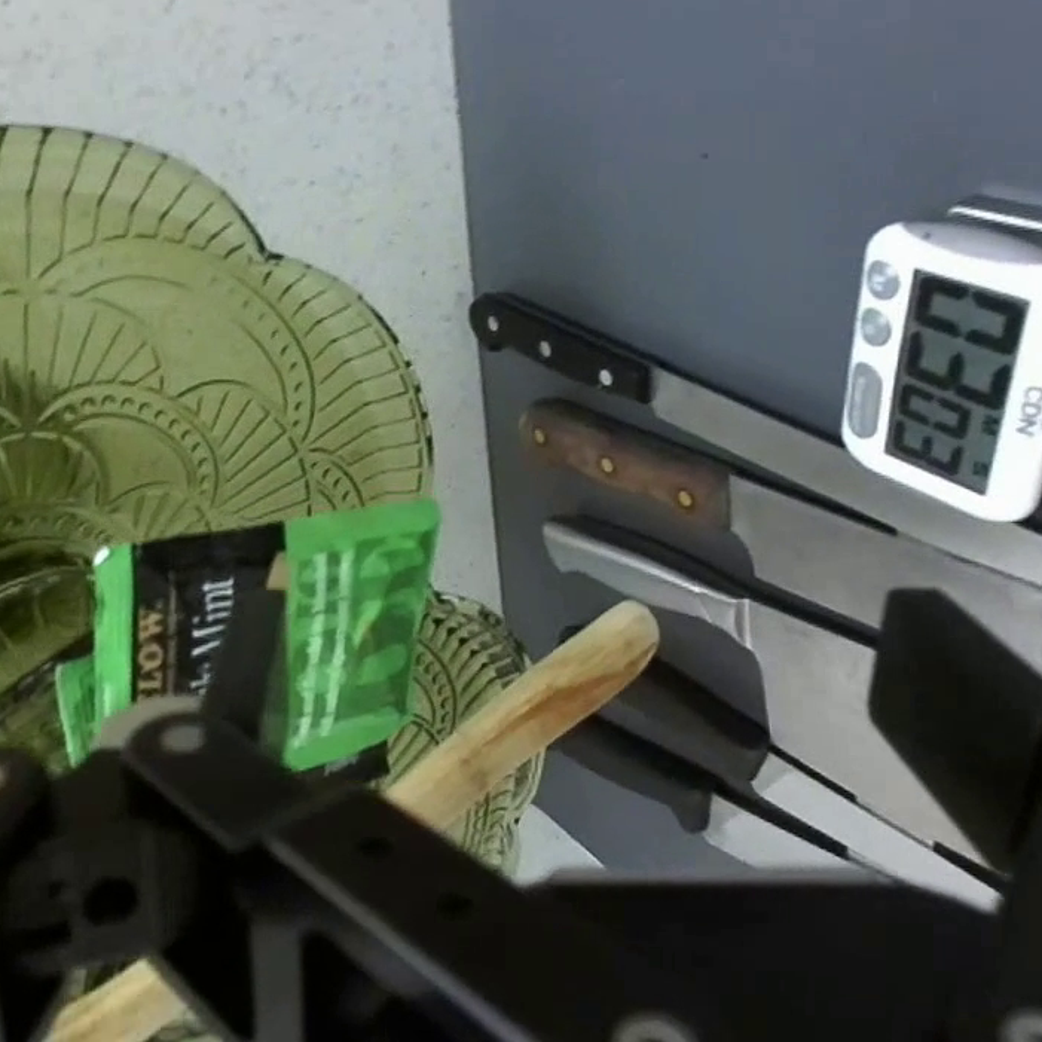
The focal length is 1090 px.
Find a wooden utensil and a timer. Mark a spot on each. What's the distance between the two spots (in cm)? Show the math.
Wooden utensil: at (571, 683), depth: about 29.6 cm
Timer: at (974, 296), depth: about 29.6 cm
Difference across the image: about 15.1 cm
Depth difference = 29.6 - 29.6 = 0.0 cm
Straight-line distance = sqrt(difference across the image^2 + depth difference^2) = sqrt(15.1^2 + 0.0^2) = 15.1 cm
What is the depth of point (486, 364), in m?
0.54
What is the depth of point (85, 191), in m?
0.30
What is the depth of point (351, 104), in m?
0.46
